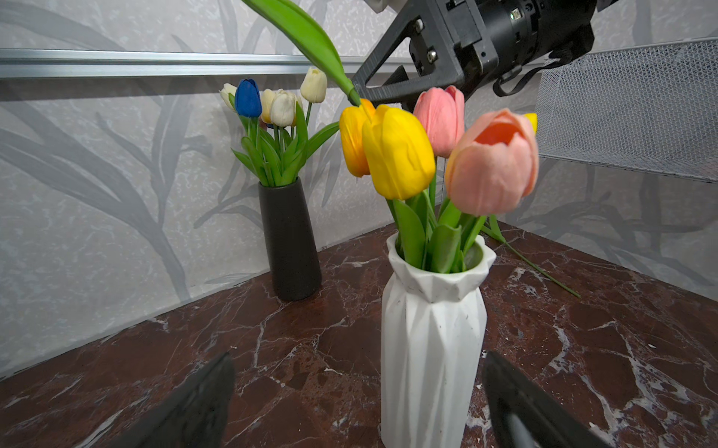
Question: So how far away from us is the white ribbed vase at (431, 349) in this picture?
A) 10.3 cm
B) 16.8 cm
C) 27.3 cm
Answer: B)

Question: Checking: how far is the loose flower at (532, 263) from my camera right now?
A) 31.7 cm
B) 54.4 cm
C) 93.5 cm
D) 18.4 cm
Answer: B)

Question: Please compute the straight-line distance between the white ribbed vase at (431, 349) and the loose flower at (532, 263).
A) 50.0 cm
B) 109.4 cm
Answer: A)

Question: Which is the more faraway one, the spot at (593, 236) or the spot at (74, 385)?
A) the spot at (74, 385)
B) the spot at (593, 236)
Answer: B)

